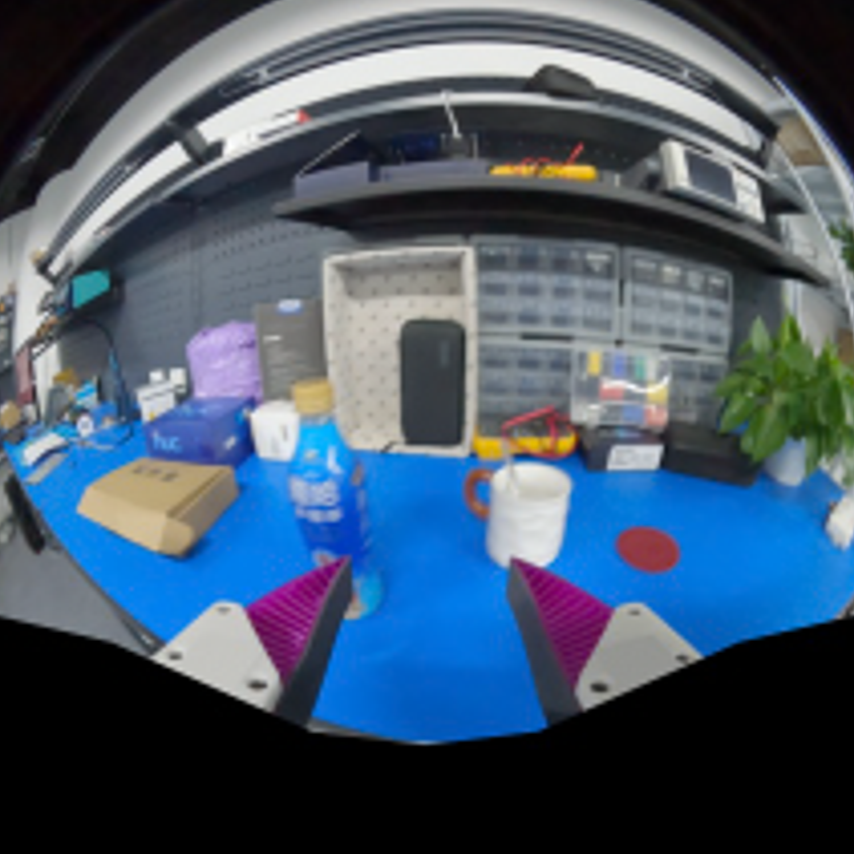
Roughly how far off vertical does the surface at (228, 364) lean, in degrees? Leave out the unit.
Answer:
7
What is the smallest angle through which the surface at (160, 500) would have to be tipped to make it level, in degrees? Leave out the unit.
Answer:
9
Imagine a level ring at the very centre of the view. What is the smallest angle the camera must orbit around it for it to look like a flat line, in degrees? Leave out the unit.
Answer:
22
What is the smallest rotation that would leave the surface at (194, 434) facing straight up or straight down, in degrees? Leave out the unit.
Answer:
85
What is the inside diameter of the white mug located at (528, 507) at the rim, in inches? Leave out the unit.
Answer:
2.9
